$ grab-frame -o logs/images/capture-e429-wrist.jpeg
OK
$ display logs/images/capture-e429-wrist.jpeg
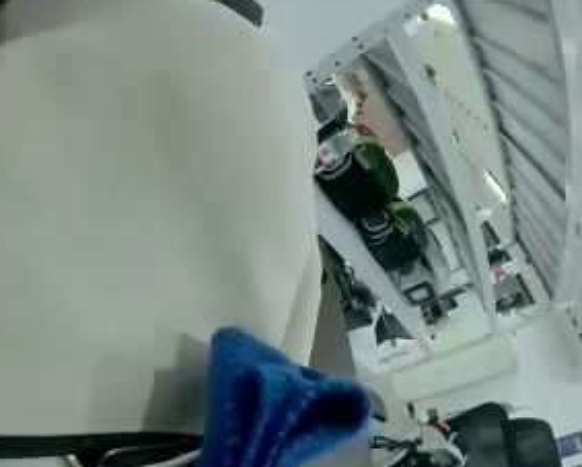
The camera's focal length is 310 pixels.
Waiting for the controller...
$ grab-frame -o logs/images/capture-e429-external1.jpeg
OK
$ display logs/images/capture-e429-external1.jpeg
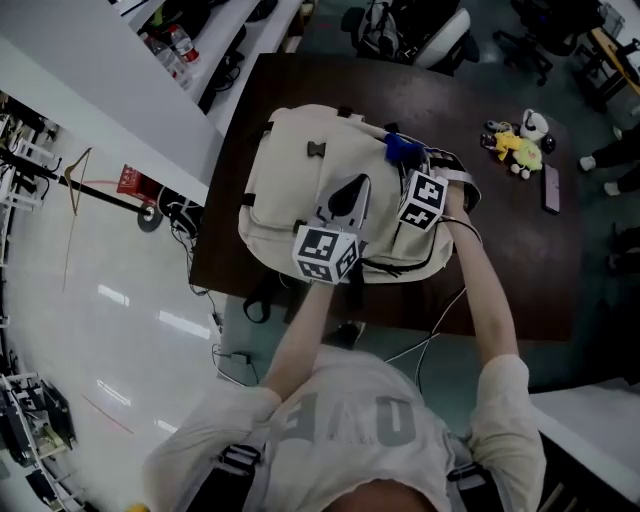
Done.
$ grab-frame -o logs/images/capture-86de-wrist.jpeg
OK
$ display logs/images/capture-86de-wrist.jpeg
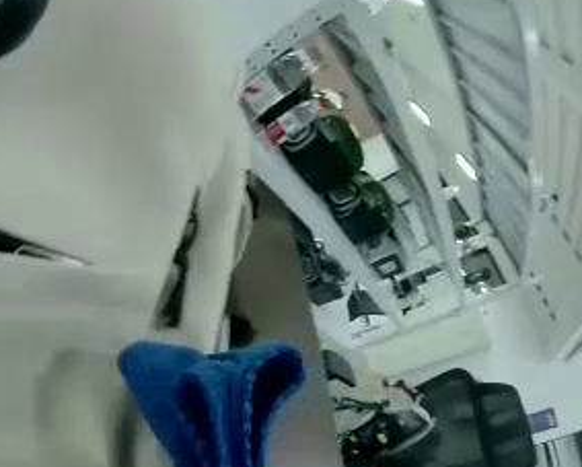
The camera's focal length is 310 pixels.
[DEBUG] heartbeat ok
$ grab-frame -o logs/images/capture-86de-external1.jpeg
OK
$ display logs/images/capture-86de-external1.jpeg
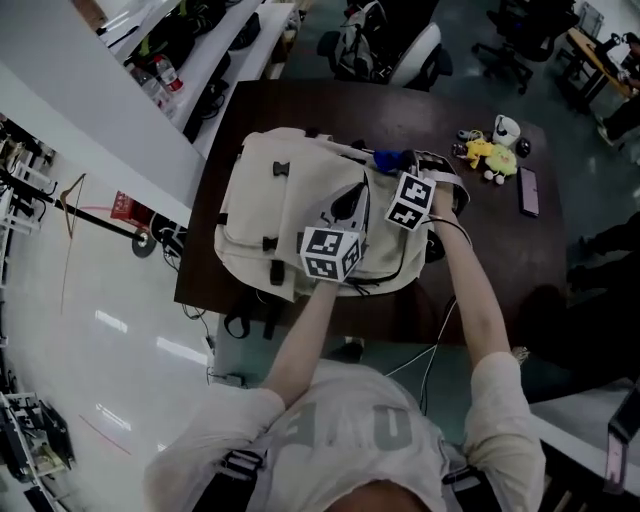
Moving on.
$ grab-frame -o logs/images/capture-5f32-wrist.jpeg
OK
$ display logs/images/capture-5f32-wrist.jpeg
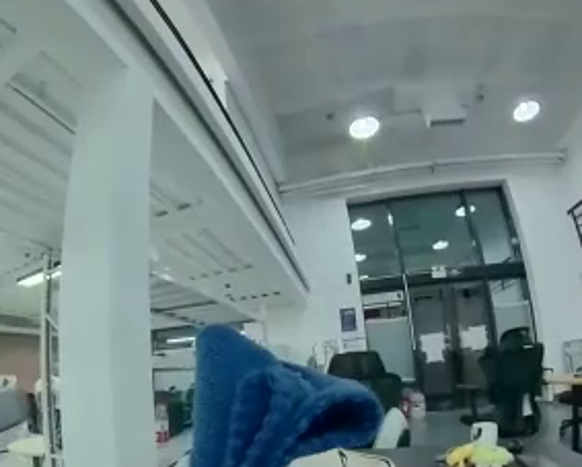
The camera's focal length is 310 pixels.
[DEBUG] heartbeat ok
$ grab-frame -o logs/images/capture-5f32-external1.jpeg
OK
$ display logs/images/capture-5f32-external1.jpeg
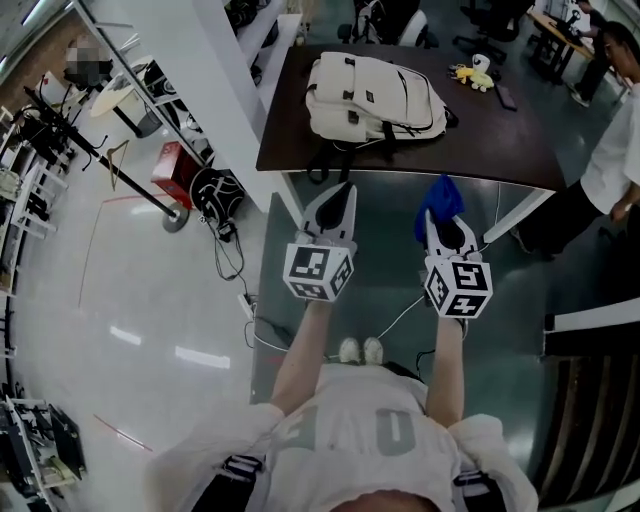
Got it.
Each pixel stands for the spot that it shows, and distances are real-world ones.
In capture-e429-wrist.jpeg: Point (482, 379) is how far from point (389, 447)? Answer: 4.78 m
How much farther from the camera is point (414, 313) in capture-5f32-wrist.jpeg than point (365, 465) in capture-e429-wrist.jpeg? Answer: 5.66 m
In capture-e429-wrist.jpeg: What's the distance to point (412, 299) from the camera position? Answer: 1.63 m
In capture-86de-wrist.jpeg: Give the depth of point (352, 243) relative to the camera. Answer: 1.54 m
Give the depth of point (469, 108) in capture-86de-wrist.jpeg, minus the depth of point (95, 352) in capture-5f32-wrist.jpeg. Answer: 0.79 m
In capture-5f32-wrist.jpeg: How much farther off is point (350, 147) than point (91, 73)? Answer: 5.81 m
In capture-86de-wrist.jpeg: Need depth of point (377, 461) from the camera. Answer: 0.85 m
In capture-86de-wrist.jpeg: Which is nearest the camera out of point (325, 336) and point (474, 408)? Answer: point (474, 408)
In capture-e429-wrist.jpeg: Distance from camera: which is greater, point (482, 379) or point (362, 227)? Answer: point (482, 379)
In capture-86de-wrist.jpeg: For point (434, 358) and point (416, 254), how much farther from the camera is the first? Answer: 2.94 m
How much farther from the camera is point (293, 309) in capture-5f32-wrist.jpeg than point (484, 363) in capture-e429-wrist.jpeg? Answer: 1.99 m
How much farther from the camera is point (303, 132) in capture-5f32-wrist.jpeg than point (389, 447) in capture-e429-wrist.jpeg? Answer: 6.12 m
